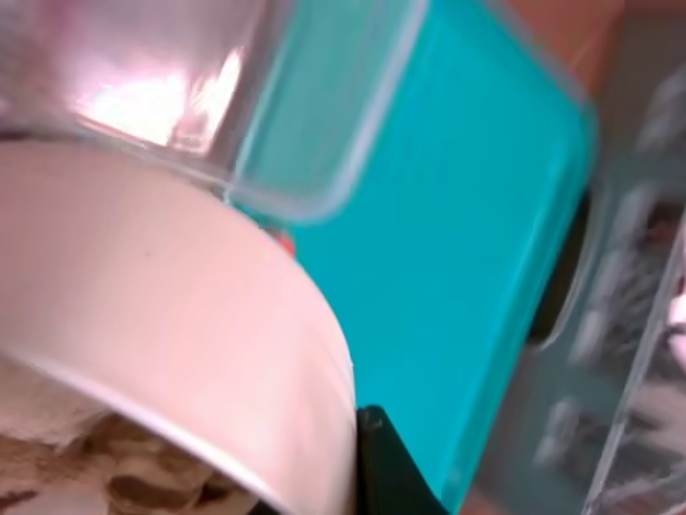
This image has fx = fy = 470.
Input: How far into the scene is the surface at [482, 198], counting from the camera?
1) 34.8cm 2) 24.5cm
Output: 1) 34.8cm
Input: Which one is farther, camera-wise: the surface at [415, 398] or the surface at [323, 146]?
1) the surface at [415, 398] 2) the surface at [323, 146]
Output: 1) the surface at [415, 398]
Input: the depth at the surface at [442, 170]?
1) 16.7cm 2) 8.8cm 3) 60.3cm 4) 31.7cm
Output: 4) 31.7cm
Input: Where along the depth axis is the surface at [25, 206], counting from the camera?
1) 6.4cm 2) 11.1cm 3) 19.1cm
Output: 1) 6.4cm
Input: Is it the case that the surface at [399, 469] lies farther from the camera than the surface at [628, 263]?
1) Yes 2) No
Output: 2) No
